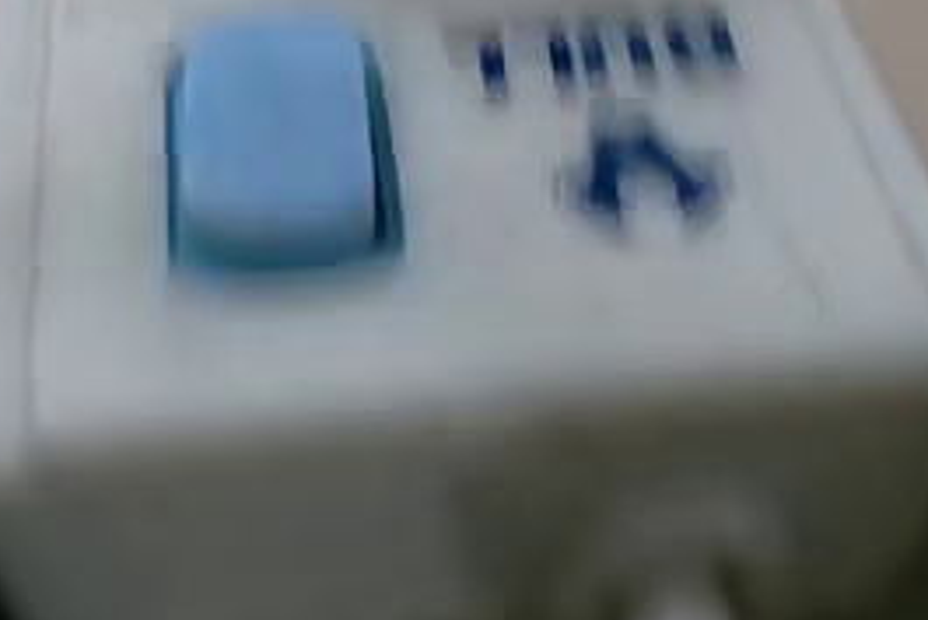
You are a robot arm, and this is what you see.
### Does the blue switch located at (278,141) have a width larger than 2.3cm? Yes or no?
No

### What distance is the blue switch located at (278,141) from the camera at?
Its depth is about 7.7cm.

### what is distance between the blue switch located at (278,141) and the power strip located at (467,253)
It's about 1.2cm.

